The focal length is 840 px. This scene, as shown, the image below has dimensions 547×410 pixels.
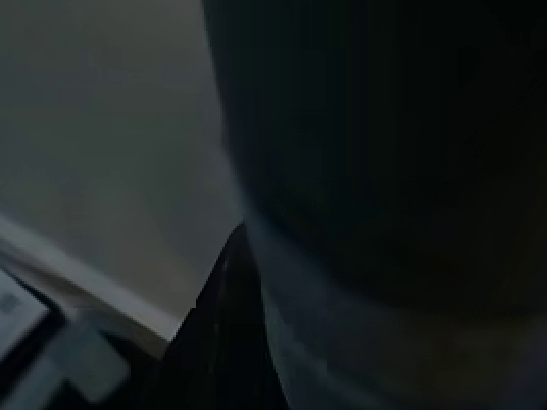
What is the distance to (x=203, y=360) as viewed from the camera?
7.1cm

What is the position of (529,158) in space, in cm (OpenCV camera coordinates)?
(1.7, -0.3, 5.4)

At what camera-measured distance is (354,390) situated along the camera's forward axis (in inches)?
2.44

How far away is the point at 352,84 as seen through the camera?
54 mm

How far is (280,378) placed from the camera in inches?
2.65

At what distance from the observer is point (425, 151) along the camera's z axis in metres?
0.055

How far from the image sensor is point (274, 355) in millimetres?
67

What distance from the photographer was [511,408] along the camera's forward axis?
2.44 inches

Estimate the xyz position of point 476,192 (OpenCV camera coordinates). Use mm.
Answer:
(14, -1, 56)

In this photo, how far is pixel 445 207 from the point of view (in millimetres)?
57
